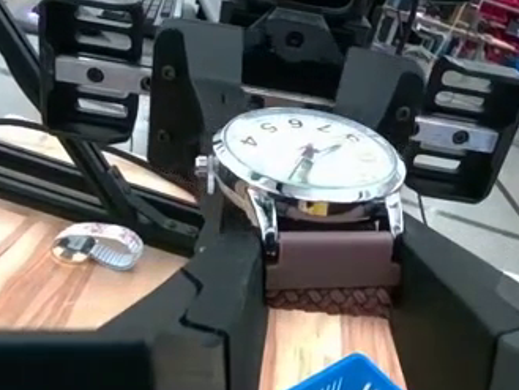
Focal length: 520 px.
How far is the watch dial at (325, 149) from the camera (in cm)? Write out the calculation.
Actual size ≈ 3.4 cm
Edge pixels: (226, 140), (397, 157)
Size in pixels = √((397 − 226)² + (157 − 140)²) = 172 px
Distance from the camera = focal length × actual size ÷ size in pixels = 520 × 3.4 ÷ 172 = 10.3 cm
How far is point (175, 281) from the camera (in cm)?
7.2
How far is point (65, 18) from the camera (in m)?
0.185
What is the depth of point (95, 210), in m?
0.514
